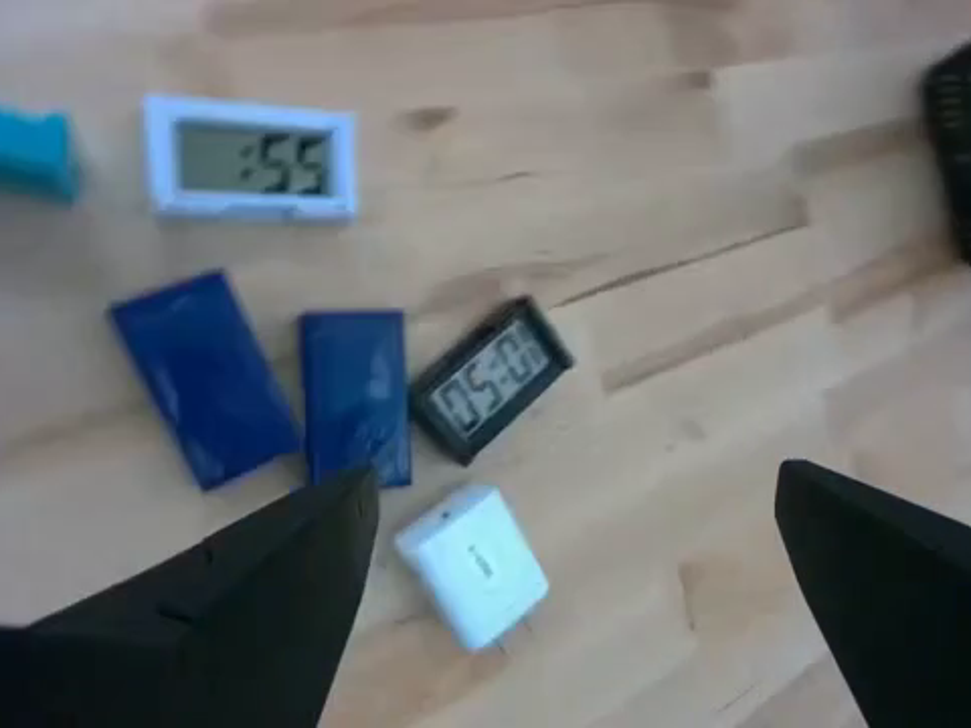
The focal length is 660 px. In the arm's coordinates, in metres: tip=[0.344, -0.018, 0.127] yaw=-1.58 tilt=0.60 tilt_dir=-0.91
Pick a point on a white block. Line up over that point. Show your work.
White block: at (472, 571)
Going straight down, the gripper lands at: (379, 431)
Offset right in the picture ≈ 0.028 m
Offset up in the picture ≈ -0.047 m
Picture right, in the arm's axes = (cos(yaw), sin(yaw)) = (cos(-1.58), sin(-1.58)) = (-0.009, -1.000)
Picture up, in the arm's axes = (-sin(yaw), cos(yaw)) = (1.000, -0.009)
Move = offset right × picture right + offset up × picture up = 0.028 × (-0.009, -1.000) + (-0.047) × (1.000, -0.009) = (-0.047, -0.028) m
New position = tip + move = (0.344, -0.018) + (-0.047, -0.028) = (0.297, -0.046) m
Distance to move = √((-0.047)² + (-0.028)²) = 0.055 m
Lined up to begin with (within 0.02 m)? 0.055 ≥ 0.02, so no
